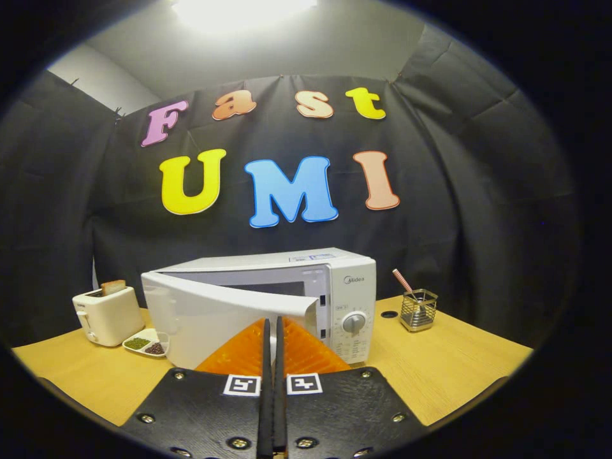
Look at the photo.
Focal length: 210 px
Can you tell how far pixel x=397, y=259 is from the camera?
About 747mm.
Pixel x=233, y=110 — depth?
About 836mm.
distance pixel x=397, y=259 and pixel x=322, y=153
About 563mm.
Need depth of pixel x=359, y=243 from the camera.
About 757mm.
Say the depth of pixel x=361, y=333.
About 301mm.
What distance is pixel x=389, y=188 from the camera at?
About 781mm.
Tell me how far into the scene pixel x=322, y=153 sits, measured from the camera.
About 811mm.
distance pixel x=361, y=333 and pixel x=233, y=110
About 1119mm.
